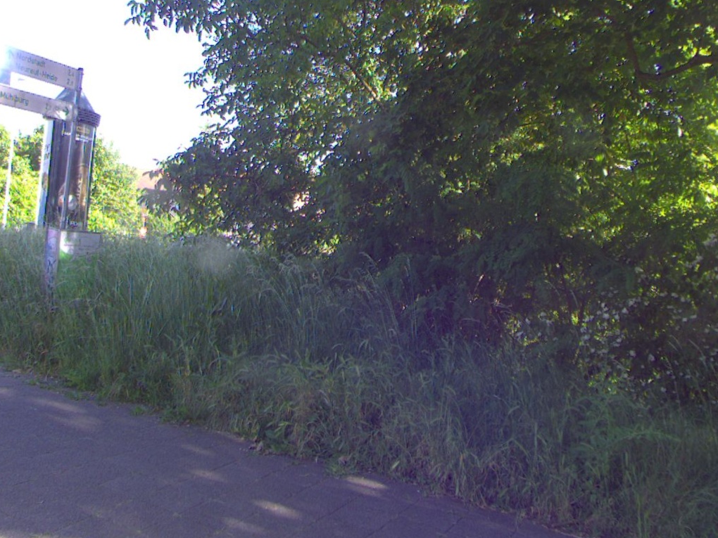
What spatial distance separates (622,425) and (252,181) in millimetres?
7621

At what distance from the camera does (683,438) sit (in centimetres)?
494

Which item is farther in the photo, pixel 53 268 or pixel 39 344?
pixel 53 268

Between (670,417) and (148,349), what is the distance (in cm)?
443

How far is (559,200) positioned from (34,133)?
1595 inches

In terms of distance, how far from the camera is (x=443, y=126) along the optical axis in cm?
759

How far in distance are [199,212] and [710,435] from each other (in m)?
6.34

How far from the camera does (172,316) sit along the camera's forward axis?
21.4 feet

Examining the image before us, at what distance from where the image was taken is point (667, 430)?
16.3 ft

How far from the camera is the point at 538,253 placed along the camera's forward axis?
7.14m

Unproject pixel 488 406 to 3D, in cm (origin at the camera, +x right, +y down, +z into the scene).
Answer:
(111, 114, 613)

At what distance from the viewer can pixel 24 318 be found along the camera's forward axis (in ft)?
21.7

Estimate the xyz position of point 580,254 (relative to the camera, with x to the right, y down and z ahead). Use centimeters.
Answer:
(226, -15, 741)

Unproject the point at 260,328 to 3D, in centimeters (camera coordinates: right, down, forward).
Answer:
(-104, 59, 716)

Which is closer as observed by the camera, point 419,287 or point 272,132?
point 419,287

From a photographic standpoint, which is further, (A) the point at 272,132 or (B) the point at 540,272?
(A) the point at 272,132

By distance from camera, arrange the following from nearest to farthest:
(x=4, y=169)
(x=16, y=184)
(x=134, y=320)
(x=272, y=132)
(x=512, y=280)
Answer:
1. (x=134, y=320)
2. (x=512, y=280)
3. (x=272, y=132)
4. (x=16, y=184)
5. (x=4, y=169)

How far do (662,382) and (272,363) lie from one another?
11.5 ft

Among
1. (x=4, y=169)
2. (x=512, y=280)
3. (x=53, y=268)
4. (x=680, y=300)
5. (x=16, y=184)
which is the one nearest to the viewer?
(x=680, y=300)

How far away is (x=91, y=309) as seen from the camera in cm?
695

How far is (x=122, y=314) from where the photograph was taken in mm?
6835

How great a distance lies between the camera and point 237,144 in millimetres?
10274

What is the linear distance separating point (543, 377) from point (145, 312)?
143 inches
